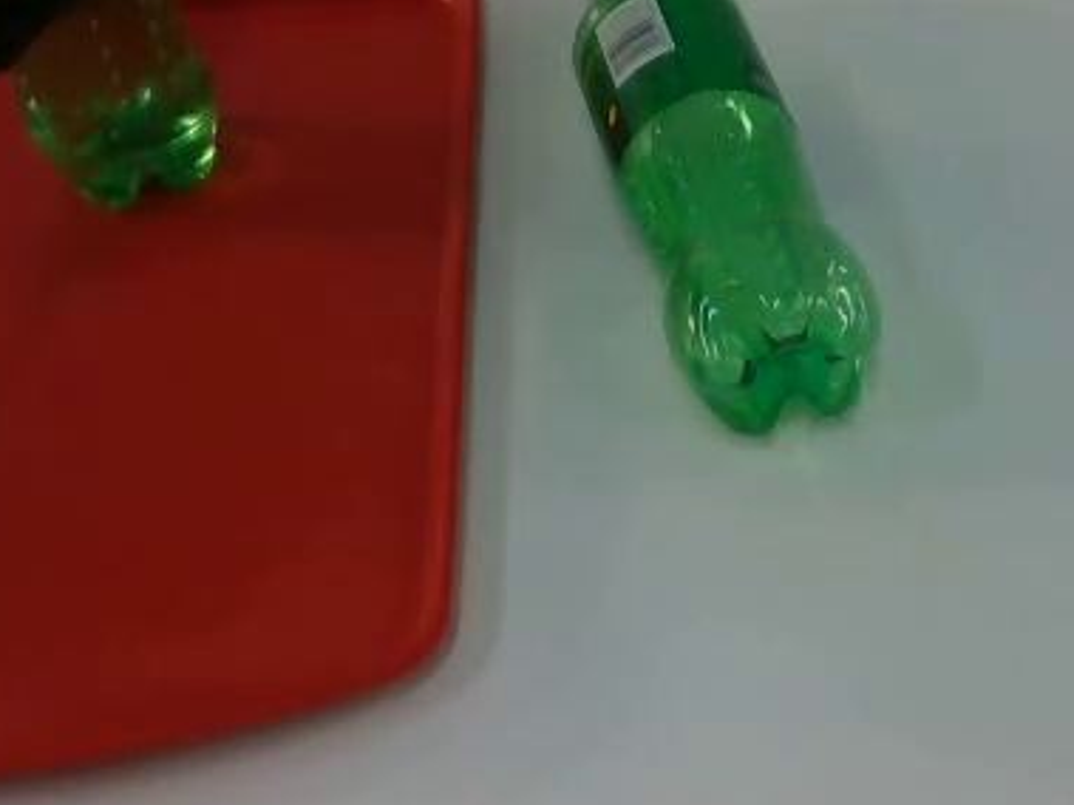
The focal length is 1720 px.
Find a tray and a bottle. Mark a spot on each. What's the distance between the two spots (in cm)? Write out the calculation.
Tray: at (171, 420), depth ~ 52.7 cm
Bottle: at (769, 296), depth ~ 48.6 cm
Difference across the image ~ 18.5 cm
Depth difference = 52.7 - 48.6 = 4.1 cm
Straight-line distance = sqrt(difference across the image**2 + depth difference**2) = sqrt(18.5**2 + 4.1**2) = 18.9 cm
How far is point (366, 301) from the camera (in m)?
0.558
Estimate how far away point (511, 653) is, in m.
0.469
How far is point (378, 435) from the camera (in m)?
0.521
